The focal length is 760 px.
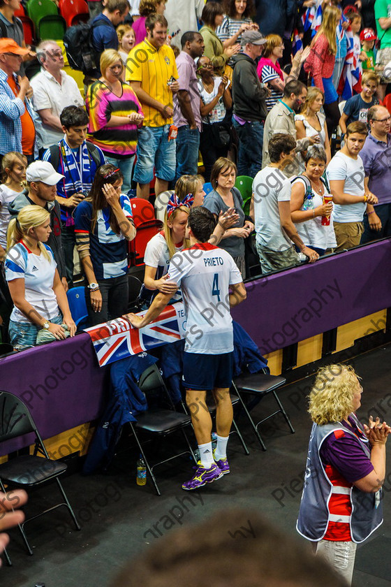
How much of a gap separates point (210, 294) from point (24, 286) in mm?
1329

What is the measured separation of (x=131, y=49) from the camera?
323 inches

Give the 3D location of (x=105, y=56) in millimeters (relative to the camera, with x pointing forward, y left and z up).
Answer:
(7160, 848, 2239)

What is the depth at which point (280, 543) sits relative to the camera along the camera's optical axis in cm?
96

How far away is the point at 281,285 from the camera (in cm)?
697

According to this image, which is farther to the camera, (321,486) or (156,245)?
(156,245)

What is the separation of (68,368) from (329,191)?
341 cm

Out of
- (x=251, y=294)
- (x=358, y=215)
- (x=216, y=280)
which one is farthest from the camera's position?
(x=358, y=215)

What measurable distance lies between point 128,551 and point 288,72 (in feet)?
26.7

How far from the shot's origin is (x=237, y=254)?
6.79 m

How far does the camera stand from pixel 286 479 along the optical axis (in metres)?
5.69

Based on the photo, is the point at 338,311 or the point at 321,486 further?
the point at 338,311

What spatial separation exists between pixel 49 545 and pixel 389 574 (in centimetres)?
214

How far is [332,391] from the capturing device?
3809 millimetres

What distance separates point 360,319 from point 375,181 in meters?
1.56

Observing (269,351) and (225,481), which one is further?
(269,351)

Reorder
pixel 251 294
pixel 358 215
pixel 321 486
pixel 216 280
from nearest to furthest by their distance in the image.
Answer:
1. pixel 321 486
2. pixel 216 280
3. pixel 251 294
4. pixel 358 215

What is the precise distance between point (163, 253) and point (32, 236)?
1.07 metres

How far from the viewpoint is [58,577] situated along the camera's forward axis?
4.59 metres

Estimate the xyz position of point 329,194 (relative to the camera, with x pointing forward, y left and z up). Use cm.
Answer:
(699, -124, 91)

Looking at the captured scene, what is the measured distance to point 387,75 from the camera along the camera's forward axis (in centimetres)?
1119

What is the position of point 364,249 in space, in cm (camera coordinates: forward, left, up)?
(784, -175, 46)

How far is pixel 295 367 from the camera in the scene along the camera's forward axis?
7477mm
